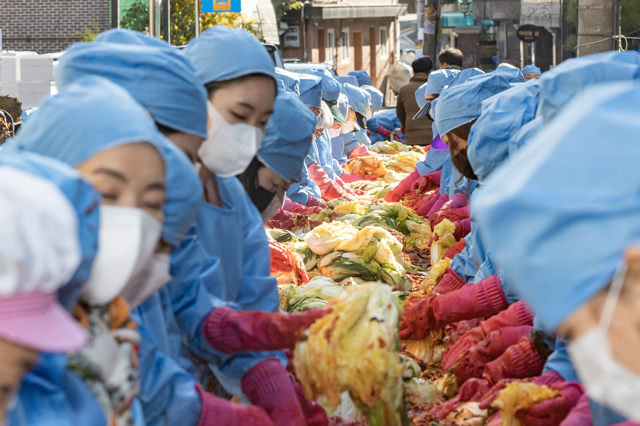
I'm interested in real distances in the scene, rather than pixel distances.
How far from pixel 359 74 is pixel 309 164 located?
25.7 ft

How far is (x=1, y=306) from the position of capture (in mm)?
1245

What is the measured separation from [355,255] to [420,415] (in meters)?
2.17

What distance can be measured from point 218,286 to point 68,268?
1.43 meters

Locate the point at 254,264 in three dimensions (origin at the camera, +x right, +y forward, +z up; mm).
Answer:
(-259, 3039, -202)

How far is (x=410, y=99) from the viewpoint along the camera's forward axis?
12.0 m

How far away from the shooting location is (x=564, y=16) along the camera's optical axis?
89.0 ft

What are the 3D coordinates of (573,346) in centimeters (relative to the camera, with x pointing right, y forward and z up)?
(41, 126, -22)

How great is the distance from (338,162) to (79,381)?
418 inches

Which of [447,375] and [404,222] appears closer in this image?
[447,375]

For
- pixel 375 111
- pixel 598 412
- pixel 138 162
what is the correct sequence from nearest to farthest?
1. pixel 138 162
2. pixel 598 412
3. pixel 375 111

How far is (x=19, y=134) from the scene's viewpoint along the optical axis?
182 cm

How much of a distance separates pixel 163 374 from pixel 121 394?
43 cm

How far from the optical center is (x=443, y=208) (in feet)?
20.6

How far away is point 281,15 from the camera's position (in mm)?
29430

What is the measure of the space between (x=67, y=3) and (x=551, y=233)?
24011mm

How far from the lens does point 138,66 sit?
225 cm

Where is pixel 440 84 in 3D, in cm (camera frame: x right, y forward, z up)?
(138, 884, 147)

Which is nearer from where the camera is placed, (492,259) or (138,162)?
(138,162)

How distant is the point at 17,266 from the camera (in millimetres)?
1216

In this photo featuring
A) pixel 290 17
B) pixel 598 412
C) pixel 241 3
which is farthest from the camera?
pixel 290 17

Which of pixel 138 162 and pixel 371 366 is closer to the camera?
pixel 138 162

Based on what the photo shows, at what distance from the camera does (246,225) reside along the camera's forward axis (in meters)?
3.03
